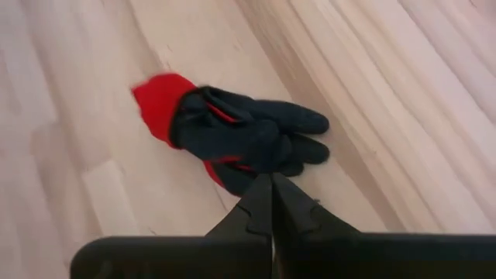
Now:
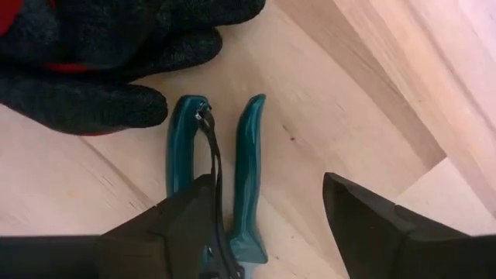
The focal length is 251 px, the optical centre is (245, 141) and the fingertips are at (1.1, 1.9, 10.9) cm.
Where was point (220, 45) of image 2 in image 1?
[304, 170]
